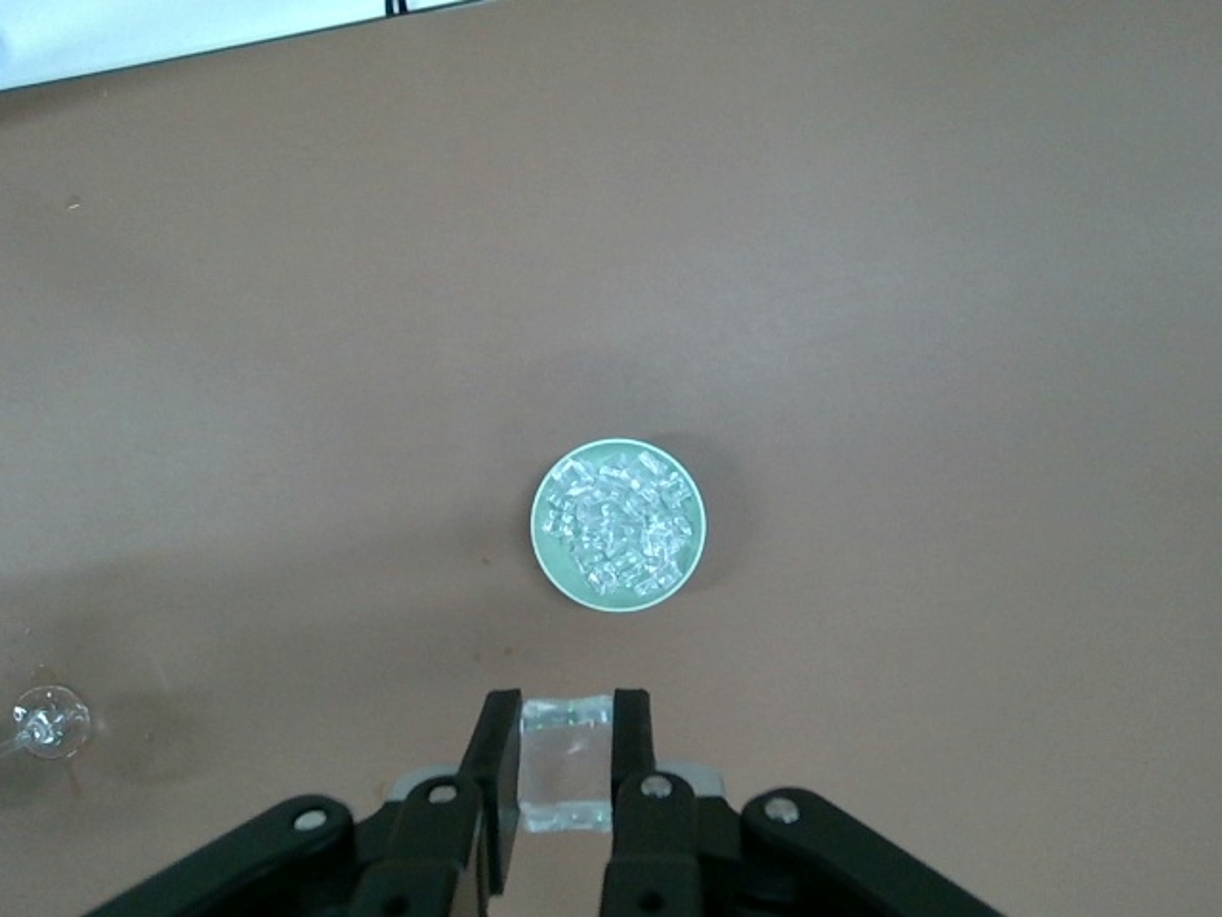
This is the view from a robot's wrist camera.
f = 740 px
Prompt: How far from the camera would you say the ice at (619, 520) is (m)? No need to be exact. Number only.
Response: 0.58

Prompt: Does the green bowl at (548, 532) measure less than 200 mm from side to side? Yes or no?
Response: yes

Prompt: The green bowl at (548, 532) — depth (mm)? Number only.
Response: 584

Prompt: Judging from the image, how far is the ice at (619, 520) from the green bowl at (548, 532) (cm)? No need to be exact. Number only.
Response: 6

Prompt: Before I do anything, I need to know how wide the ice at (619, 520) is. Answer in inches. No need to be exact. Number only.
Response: 5

